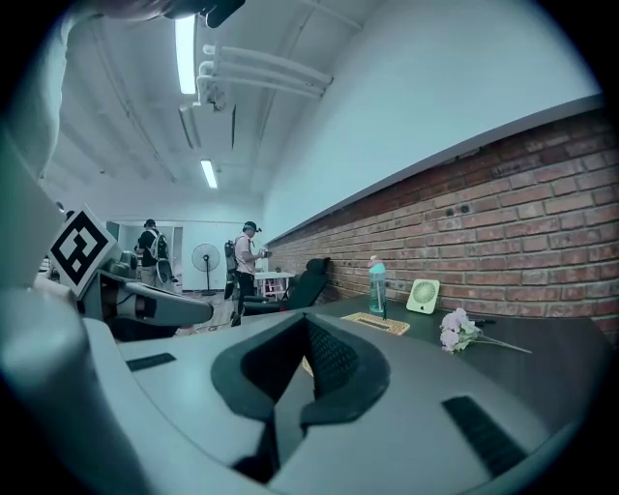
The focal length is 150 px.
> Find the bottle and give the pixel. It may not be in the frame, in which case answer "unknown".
(x=376, y=285)
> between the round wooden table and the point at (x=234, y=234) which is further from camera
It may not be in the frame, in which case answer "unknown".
unknown
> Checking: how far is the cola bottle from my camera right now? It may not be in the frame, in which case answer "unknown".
unknown
